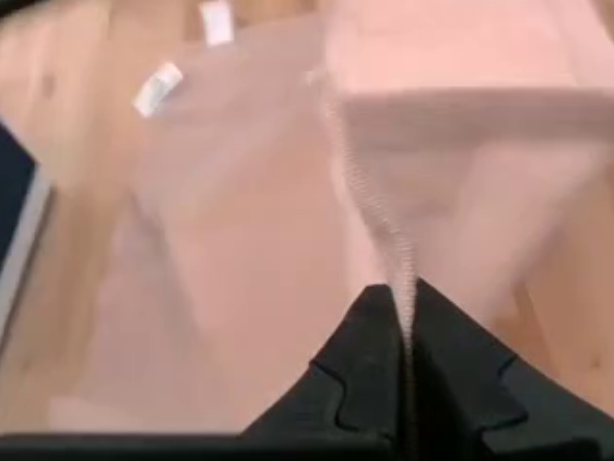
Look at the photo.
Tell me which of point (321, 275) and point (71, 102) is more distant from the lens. point (71, 102)
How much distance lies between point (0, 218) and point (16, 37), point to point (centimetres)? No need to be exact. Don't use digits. thirty-four centimetres
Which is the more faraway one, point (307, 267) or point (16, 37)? point (16, 37)
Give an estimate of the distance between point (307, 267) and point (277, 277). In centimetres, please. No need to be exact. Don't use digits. two centimetres
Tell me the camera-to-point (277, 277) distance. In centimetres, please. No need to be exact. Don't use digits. forty centimetres
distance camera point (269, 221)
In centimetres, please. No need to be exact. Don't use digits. forty-three centimetres
